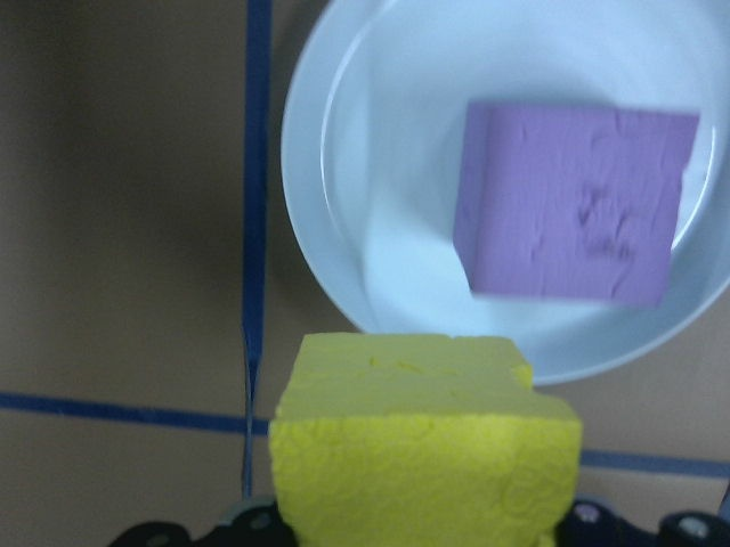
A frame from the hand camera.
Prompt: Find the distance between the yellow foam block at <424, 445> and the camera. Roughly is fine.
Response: Roughly 10 centimetres.

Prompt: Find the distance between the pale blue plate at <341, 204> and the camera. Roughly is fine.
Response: Roughly 23 centimetres.

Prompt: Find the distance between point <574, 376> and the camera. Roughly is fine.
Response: Roughly 24 centimetres.

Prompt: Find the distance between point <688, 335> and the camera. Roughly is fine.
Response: Roughly 25 centimetres.

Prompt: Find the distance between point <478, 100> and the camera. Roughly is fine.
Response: Roughly 22 centimetres.

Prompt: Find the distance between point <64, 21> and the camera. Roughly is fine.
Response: Roughly 22 centimetres.

